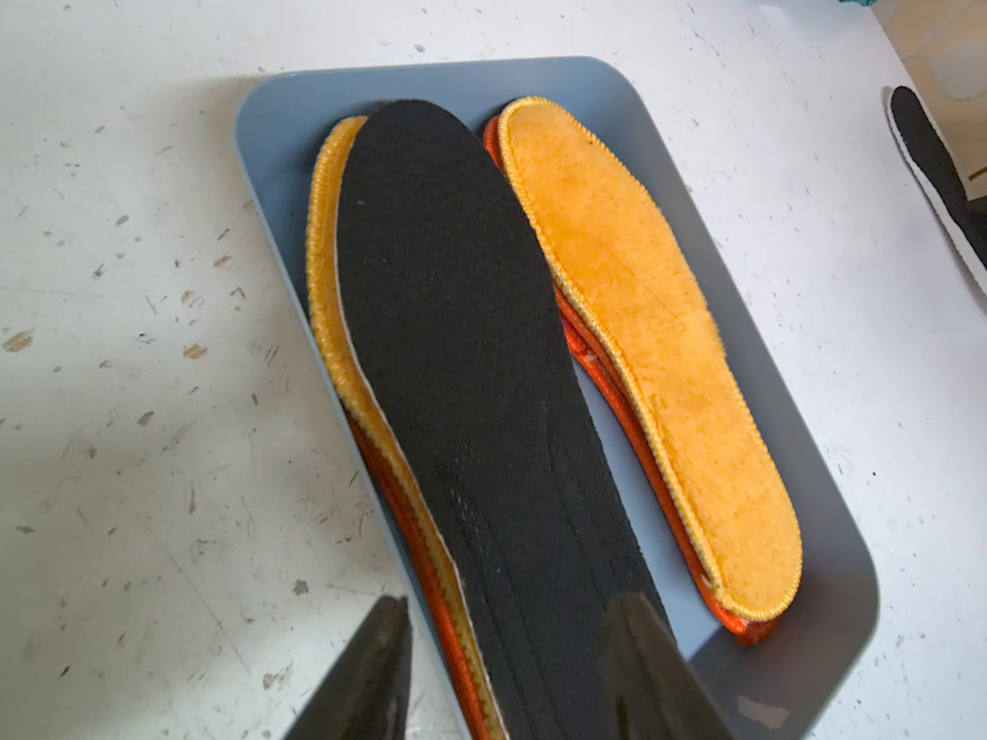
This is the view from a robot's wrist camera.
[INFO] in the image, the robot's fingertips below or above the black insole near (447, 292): below
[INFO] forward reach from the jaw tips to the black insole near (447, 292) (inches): 4
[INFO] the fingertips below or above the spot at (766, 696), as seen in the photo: above
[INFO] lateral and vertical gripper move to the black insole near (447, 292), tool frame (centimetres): left: 2 / up: 2
